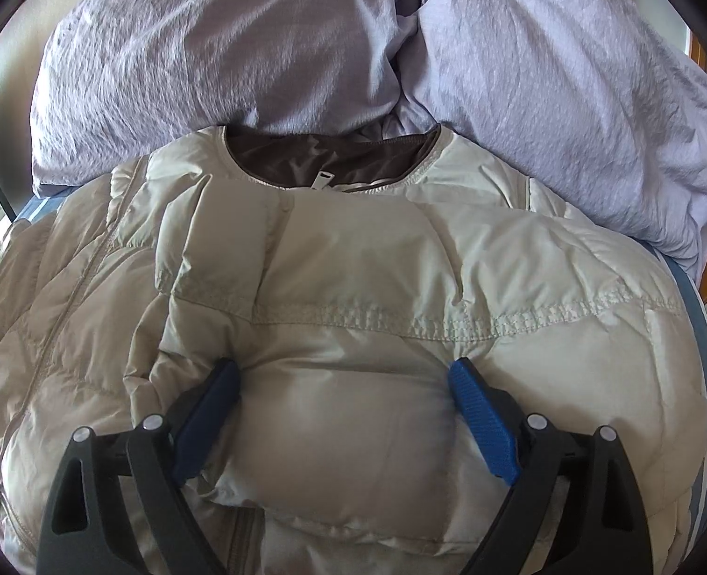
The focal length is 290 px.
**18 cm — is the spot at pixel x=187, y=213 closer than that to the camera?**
yes

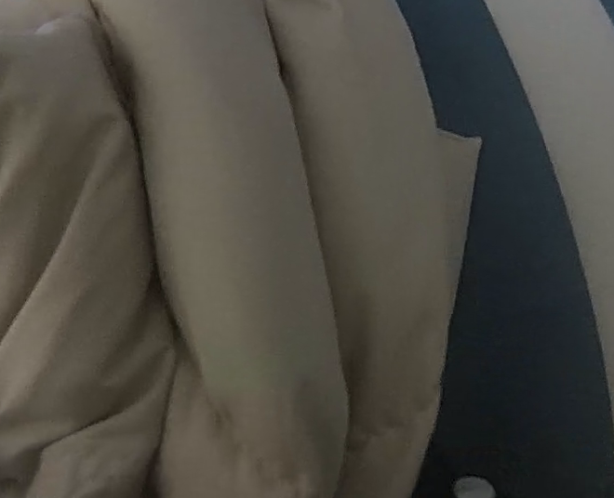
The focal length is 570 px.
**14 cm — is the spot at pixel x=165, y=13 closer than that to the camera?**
yes

